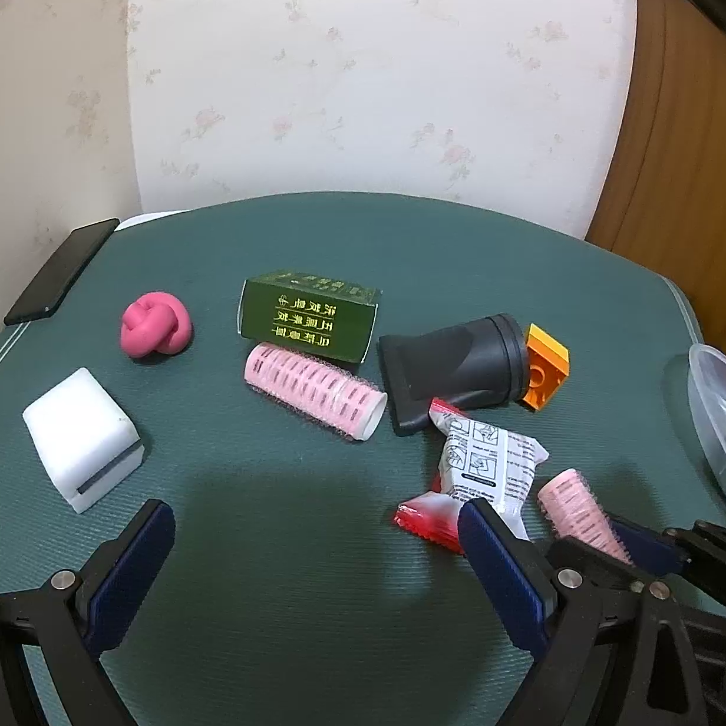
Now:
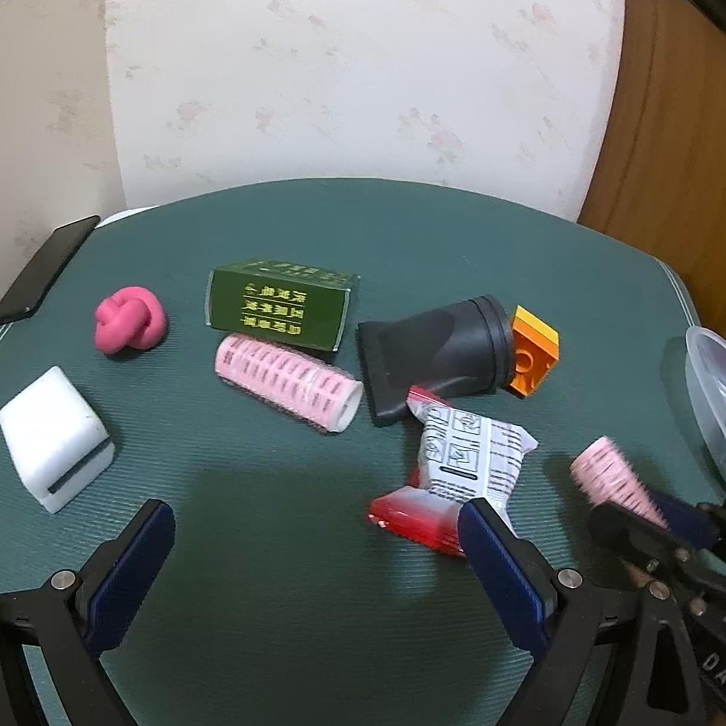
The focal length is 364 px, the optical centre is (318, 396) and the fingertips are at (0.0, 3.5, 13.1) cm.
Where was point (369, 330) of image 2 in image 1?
[389, 343]
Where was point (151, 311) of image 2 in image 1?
[177, 317]
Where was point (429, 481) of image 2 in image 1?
[452, 487]
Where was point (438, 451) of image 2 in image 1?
[460, 459]
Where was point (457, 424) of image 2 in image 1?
[477, 435]
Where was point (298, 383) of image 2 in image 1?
[327, 393]
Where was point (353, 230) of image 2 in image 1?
[373, 245]
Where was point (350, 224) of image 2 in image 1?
[370, 238]
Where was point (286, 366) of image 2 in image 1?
[315, 376]
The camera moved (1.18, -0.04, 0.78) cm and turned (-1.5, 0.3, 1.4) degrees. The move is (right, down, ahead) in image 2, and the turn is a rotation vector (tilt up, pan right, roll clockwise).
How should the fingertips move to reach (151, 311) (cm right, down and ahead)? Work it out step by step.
In image 1: (177, 317)
Lens distortion: too large to triangulate
Estimated depth ≈ 20.4 cm
Right of the camera ≈ -10.4 cm
Down from the camera ≈ -5.3 cm
Offset = (right, down, depth) − fingertips = (-10.4, -5.3, 20.4) − (0.0, 3.5, 13.1) = (-10.4, -8.8, 7.3) cm
Is that point where the fingertips would close? no
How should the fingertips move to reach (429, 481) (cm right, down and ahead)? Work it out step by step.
In image 1: (452, 487)
Lens distortion: too large to triangulate
Estimated depth ≈ 13.2 cm
Right of the camera ≈ 4.2 cm
Down from the camera ≈ 3.3 cm
Offset = (right, down, depth) − fingertips = (4.2, 3.3, 13.2) − (0.0, 3.5, 13.1) = (4.2, -0.2, 0.1) cm
Is that point where the fingertips would close? maybe
